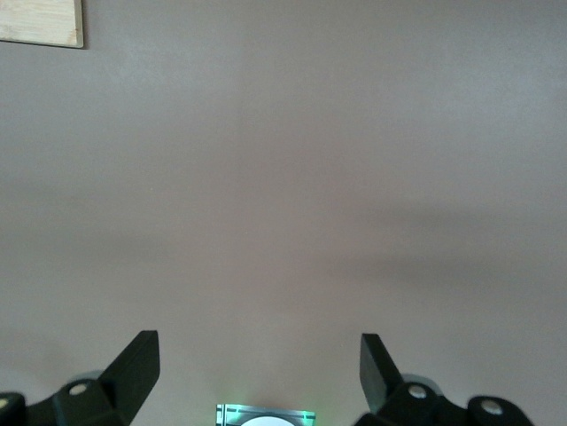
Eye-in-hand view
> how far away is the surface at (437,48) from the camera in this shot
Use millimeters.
494 millimetres, roughly.
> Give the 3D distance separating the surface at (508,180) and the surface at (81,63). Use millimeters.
Around 686 millimetres.
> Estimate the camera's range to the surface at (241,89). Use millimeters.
518 millimetres or so.
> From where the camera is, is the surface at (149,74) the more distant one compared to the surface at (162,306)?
no
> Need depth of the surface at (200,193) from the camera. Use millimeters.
563 millimetres.
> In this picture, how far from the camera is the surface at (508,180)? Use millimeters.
Close to 542 millimetres.
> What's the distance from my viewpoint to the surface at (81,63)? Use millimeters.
About 514 millimetres from the camera.
